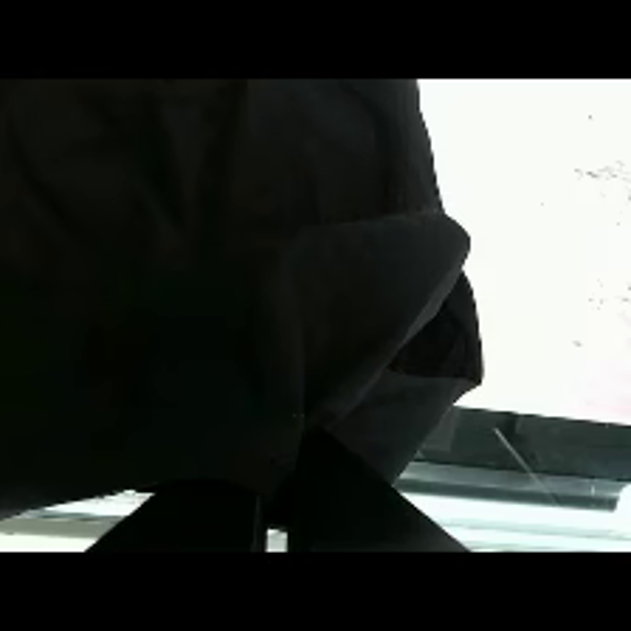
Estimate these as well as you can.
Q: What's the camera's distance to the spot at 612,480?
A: ~447 mm
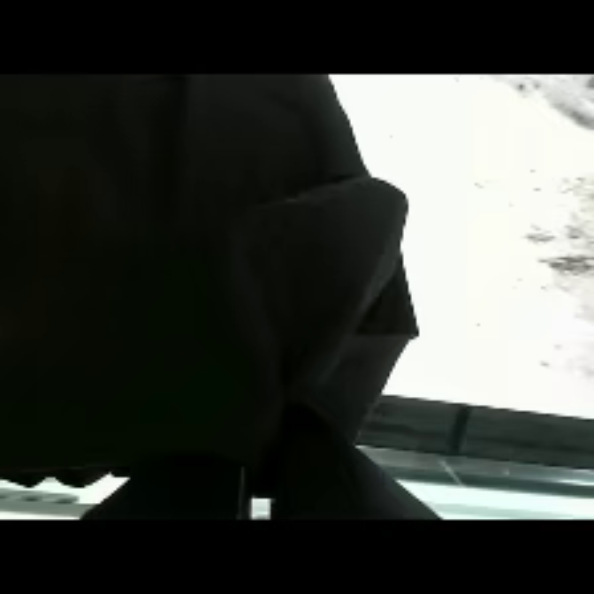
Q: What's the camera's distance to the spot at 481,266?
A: ~441 mm
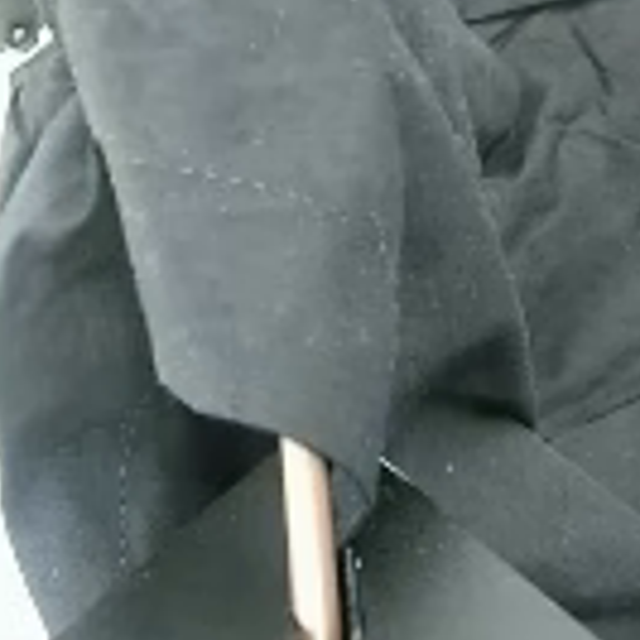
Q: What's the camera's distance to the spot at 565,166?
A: ~385 mm
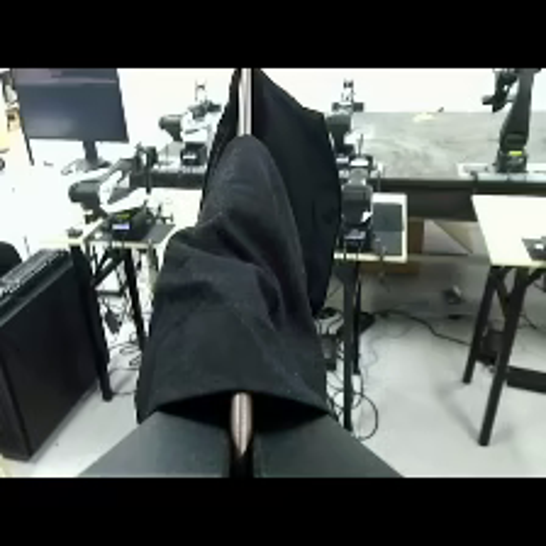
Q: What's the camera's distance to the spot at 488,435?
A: ~2215 mm
